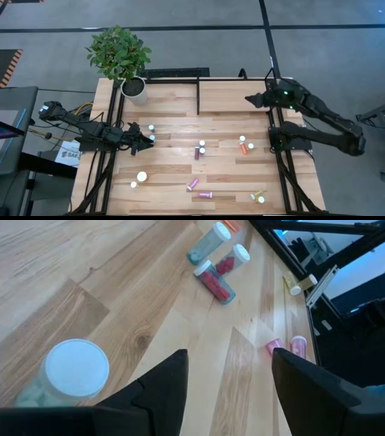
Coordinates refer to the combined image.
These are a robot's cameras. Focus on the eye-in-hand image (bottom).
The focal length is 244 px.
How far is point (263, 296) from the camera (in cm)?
47.0
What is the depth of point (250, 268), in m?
0.49
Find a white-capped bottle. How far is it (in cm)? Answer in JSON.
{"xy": [75, 371], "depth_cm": 10.2}
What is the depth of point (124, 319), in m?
0.21
